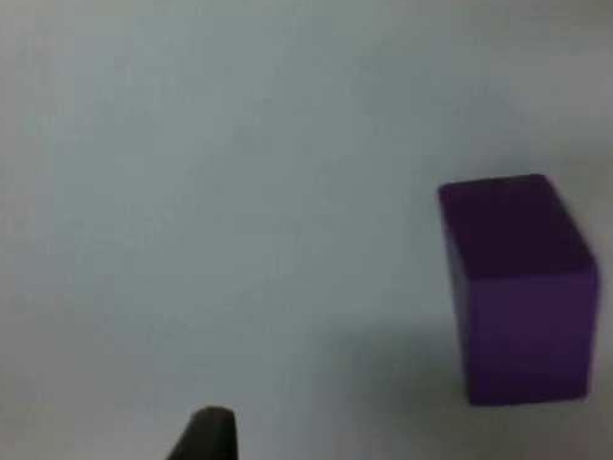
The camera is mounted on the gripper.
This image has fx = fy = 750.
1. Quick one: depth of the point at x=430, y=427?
8.0 inches
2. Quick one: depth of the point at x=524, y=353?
7.5 inches
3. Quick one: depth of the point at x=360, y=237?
8.5 inches
